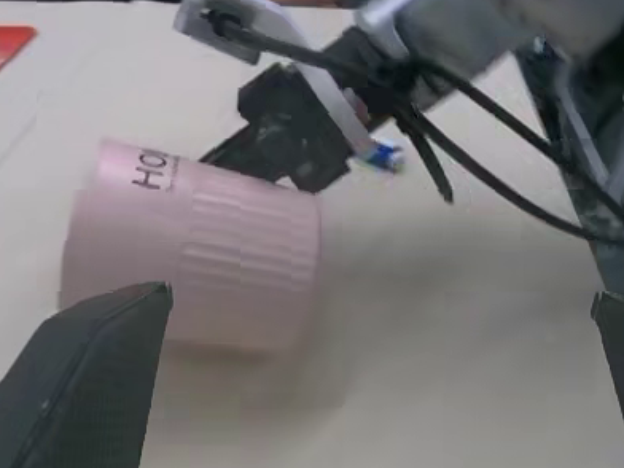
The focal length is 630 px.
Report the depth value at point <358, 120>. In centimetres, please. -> 30.6
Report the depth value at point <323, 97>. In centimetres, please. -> 30.1
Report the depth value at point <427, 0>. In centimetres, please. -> 29.3
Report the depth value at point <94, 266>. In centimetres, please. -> 25.6
